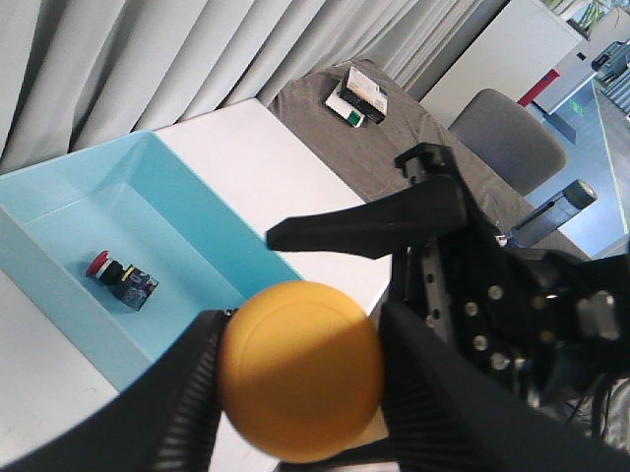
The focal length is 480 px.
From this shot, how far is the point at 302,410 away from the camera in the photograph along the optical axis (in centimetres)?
10.2

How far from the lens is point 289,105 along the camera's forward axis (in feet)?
3.672

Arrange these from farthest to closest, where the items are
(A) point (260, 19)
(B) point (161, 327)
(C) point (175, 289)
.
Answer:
1. (A) point (260, 19)
2. (C) point (175, 289)
3. (B) point (161, 327)

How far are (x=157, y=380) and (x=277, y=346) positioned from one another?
0.091ft

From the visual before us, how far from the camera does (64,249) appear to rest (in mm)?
586

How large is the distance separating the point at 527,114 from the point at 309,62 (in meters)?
0.948

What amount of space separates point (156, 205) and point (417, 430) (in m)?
0.666

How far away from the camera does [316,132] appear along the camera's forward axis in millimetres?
1113

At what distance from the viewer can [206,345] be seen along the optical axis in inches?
3.84

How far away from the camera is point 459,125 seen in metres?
1.846

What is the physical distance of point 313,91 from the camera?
1229mm

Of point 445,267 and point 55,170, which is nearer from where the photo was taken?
point 445,267

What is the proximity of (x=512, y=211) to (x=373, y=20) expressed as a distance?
687 mm

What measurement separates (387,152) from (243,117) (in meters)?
0.425

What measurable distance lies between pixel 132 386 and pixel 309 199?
0.863 metres

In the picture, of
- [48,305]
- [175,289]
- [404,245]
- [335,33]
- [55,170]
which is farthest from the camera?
[335,33]

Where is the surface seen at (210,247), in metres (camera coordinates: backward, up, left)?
(-0.691, -0.047, 0.150)

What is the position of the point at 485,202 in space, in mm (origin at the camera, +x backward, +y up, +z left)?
(-1375, 35, -485)

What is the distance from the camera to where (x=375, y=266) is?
926mm

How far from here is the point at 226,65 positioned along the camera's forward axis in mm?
823

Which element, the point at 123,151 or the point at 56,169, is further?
the point at 123,151

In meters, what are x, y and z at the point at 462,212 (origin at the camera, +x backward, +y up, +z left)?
(-0.187, 0.001, -0.057)

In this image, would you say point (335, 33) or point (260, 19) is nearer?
point (260, 19)
